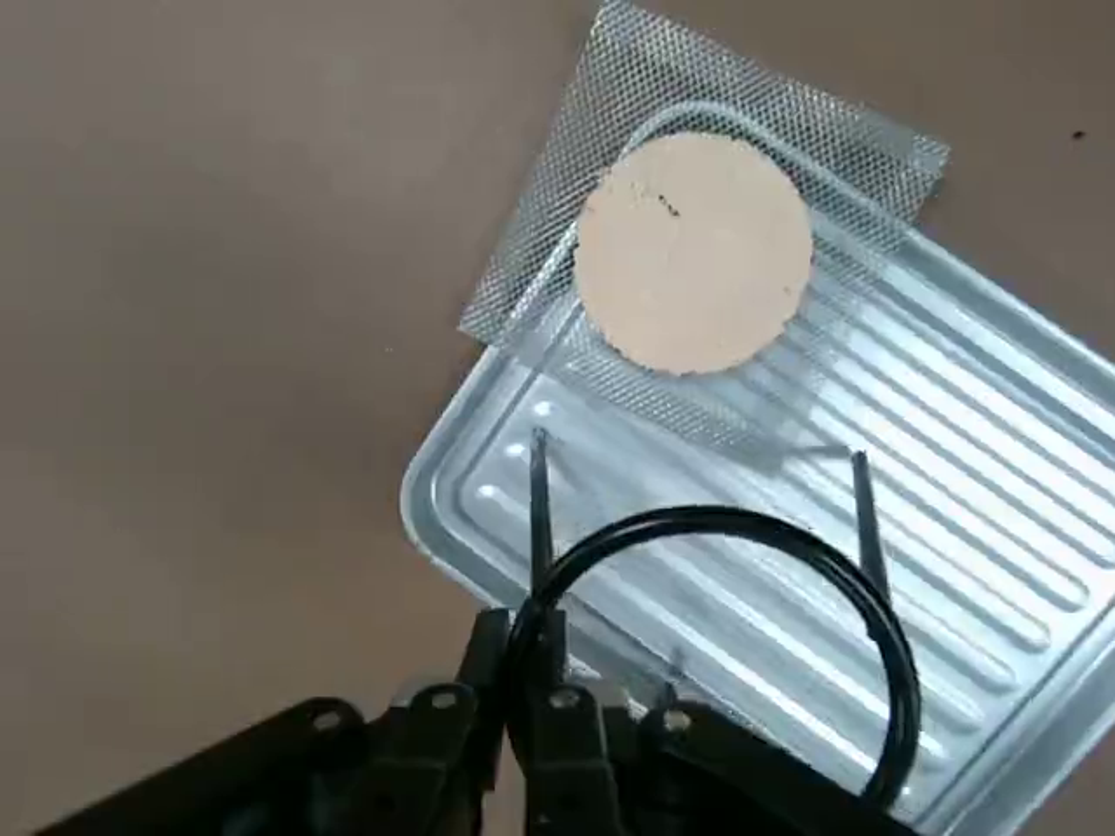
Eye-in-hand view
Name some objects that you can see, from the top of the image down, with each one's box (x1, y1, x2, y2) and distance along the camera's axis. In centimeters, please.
1. metal wire mesh: [462, 0, 948, 449]; 23.8 cm
2. beige round disc: [575, 132, 812, 374]; 23.9 cm
3. metal baking tray: [402, 232, 1115, 834]; 24.1 cm

